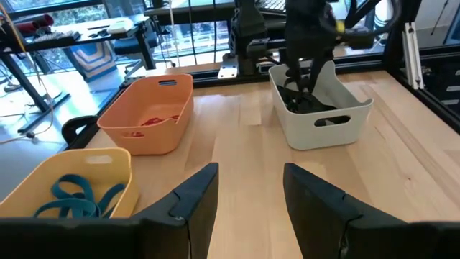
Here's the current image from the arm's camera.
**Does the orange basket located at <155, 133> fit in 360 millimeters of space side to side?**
Yes.

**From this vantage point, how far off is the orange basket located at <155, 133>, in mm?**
405 millimeters.

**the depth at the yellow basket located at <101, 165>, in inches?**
14.5 inches.

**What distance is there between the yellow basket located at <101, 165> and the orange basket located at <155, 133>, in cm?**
9.7 centimeters.

